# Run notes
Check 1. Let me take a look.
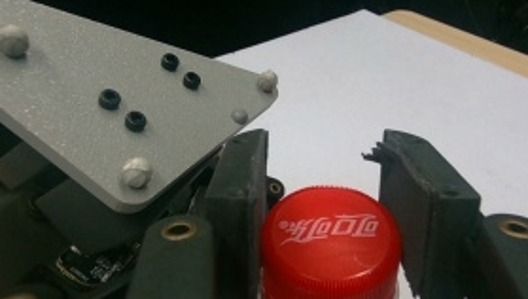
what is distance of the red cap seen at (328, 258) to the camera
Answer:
3.1 inches
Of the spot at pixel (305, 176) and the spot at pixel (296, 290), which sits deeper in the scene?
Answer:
the spot at pixel (305, 176)
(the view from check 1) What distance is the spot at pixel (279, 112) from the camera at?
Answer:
17.5 inches
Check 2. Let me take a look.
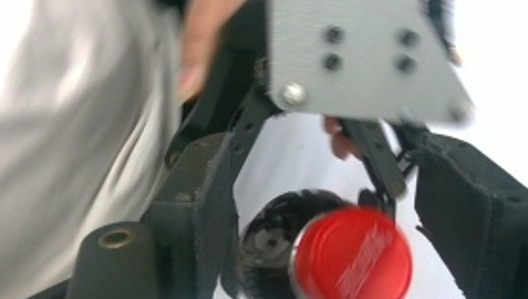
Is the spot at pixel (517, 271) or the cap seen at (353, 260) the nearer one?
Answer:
the spot at pixel (517, 271)
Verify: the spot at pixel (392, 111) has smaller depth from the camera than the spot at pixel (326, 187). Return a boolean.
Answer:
true
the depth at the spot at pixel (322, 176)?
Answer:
12.6 inches
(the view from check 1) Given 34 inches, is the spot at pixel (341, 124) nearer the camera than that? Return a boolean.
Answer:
true
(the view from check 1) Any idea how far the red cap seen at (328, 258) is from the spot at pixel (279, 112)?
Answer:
14.6 inches
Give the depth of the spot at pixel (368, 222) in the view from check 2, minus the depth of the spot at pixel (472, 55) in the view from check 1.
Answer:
-15.7 inches
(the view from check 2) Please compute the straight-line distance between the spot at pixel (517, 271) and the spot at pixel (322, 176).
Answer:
9.9 inches
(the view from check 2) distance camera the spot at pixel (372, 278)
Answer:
4.7 inches
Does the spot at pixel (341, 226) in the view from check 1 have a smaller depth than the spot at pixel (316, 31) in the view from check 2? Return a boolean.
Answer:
true
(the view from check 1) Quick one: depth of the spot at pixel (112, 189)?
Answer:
3.2 inches
